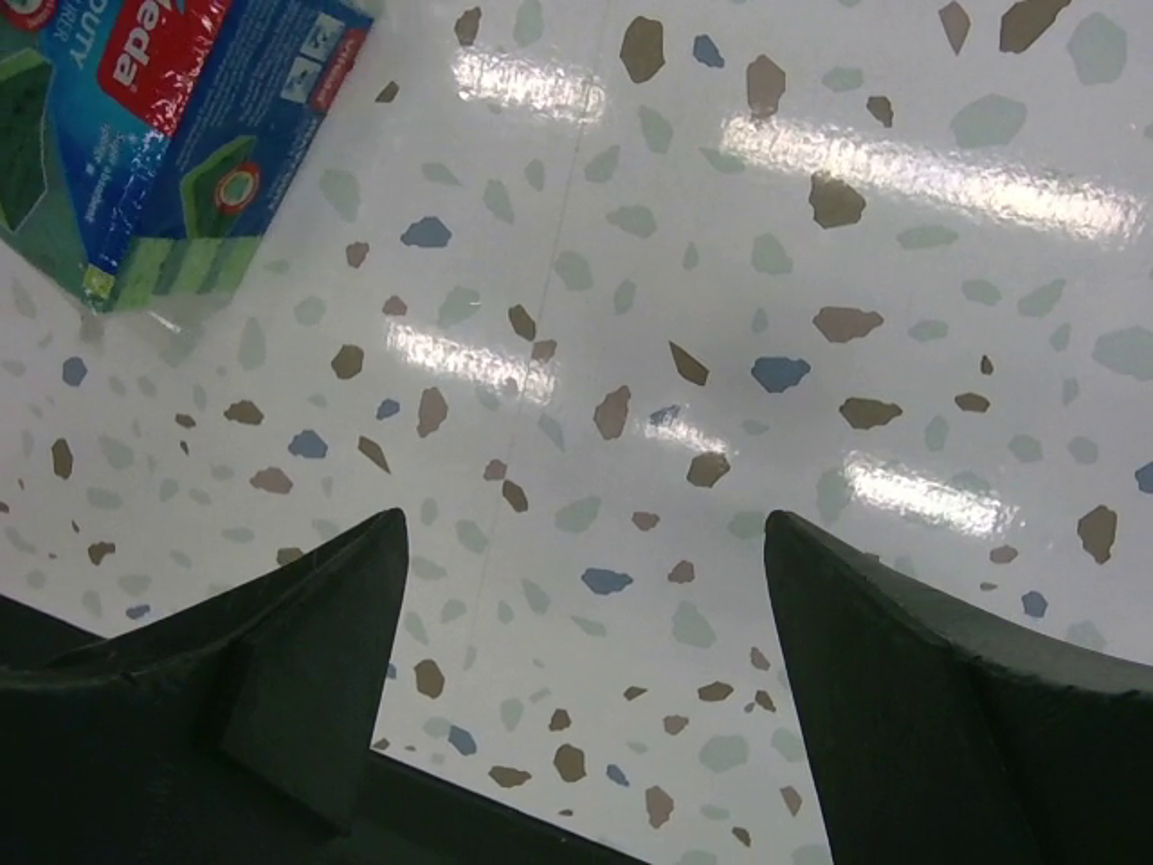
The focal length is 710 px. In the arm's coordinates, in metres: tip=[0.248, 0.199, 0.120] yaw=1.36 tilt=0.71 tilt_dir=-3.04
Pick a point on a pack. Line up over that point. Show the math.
Pack: pixel (163, 118)
Where the gripper would land: (667, 431)
Gap right in the picture ≈ -0.134 m
Gap up in the picture ≈ 0.098 m
Picture right, in the arm's axes = (cos(yaw), sin(yaw)) = (cos(1.36), sin(1.36)) = (0.209, 0.978)
Picture up, in the arm's axes = (-sin(yaw), cos(yaw)) = (-0.978, 0.209)
Move = gap right × picture right + gap up × picture up = -0.134 × (0.209, 0.978) + 0.098 × (-0.978, 0.209) = (-0.124, -0.111) m
Goal = tip + move = (0.248, 0.199) + (-0.124, -0.111) = (0.124, 0.088) m
Distance to move = √((-0.124)² + (-0.111)²) = 0.166 m
Lined up already (within 0.02 m)? 0.166 ≥ 0.02, so no
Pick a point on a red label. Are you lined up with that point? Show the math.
Red label: pixel (157, 49)
Where the gripper would land: (667, 431)
Gap right in the picture ≈ -0.132 m
Gap up in the picture ≈ 0.116 m
Picture right, in the arm's axes = (cos(yaw), sin(yaw)) = (cos(1.36), sin(1.36)) = (0.209, 0.978)
Picture up, in the arm's axes = (-sin(yaw), cos(yaw)) = (-0.978, 0.209)
Move = gap right × picture right + gap up × picture up = -0.132 × (0.209, 0.978) + 0.116 × (-0.978, 0.209) = (-0.141, -0.105) m
Goal = tip + move = (0.248, 0.199) + (-0.141, -0.105) = (0.107, 0.094) m
Distance to move = √((-0.141)² + (-0.105)²) = 0.176 m
Lined up (within 0.02 m)? 0.176 ≥ 0.02, so no
